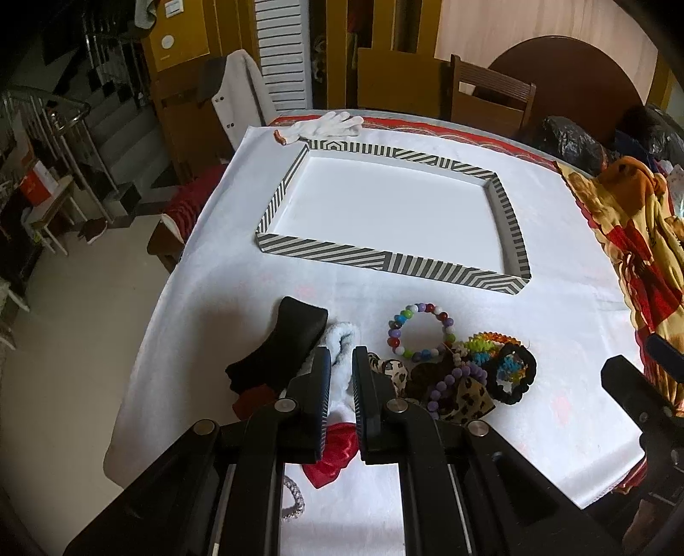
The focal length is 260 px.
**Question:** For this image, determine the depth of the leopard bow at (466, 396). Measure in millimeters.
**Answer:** roughly 195 millimeters

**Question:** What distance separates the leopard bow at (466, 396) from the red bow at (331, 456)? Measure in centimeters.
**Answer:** roughly 12.5 centimeters

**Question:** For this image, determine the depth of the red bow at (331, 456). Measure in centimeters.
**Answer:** roughly 18.4 centimeters

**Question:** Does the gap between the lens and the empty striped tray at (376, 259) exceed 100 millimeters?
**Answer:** yes

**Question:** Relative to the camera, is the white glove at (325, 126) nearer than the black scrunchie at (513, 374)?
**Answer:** no

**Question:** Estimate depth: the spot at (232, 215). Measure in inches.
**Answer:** roughly 13.7 inches

